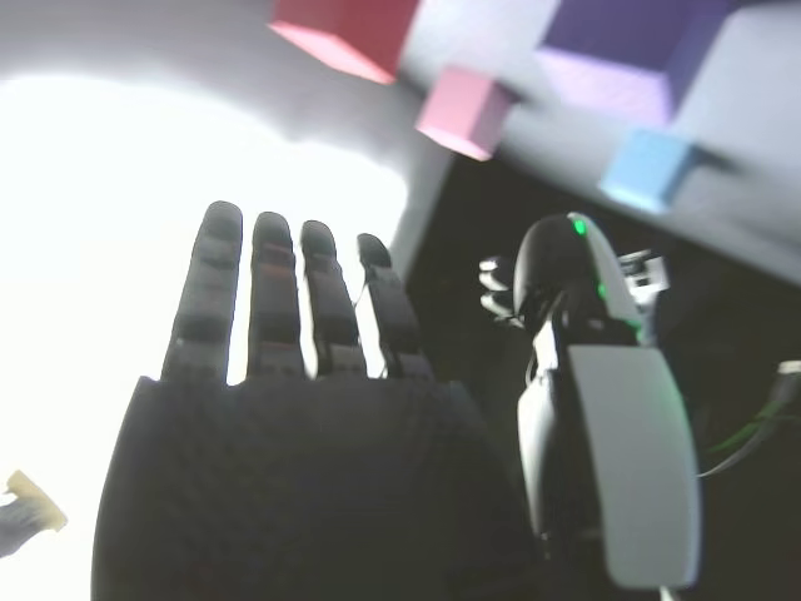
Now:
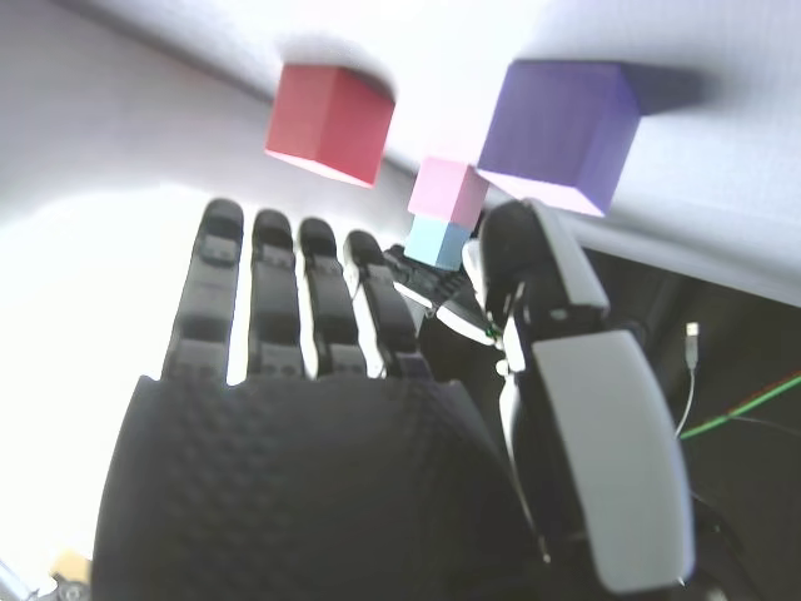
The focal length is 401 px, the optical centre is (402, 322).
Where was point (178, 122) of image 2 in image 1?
out of view
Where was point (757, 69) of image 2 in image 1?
out of view
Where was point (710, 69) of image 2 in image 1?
out of view
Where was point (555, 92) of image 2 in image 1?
out of view
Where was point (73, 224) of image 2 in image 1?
out of view
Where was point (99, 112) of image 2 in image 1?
out of view
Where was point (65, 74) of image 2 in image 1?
out of view
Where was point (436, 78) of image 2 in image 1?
out of view
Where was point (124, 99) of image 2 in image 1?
out of view
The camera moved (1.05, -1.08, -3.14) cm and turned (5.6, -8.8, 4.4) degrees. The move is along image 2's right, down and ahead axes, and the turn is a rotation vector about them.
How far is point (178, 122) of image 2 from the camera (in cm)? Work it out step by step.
In image 1: out of view, so can't triangulate
Depth ~ 36.0 cm
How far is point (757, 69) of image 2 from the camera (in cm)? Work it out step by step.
In image 1: out of view, so can't triangulate
Depth ~ 11.2 cm
